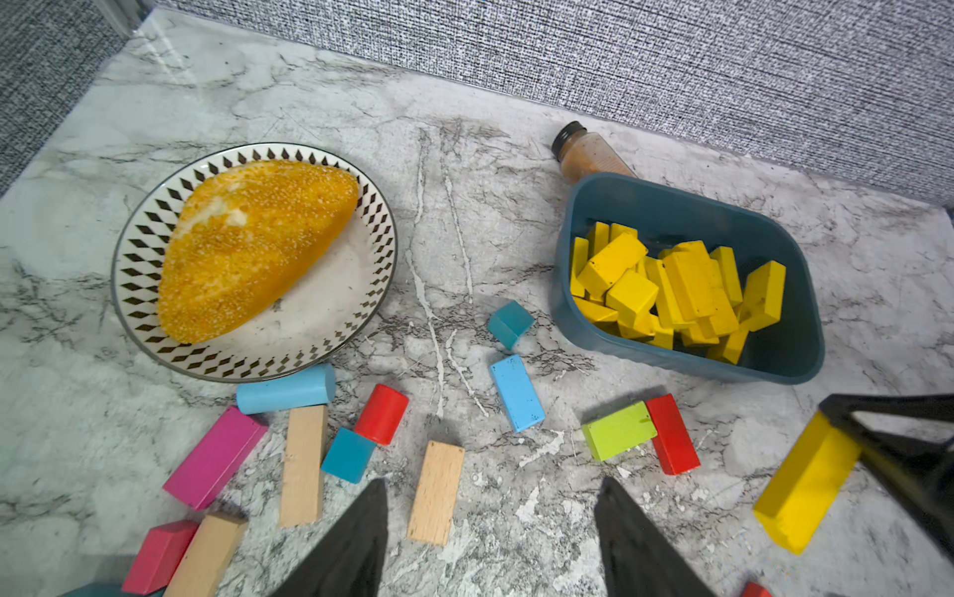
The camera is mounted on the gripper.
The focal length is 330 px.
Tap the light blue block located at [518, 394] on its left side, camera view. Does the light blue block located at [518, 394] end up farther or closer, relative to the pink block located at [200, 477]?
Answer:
Farther.
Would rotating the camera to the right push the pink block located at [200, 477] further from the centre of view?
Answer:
Yes.
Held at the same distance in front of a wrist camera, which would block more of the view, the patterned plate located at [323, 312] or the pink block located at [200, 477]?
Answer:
The patterned plate.
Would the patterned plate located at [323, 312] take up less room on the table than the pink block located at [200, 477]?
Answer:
No.
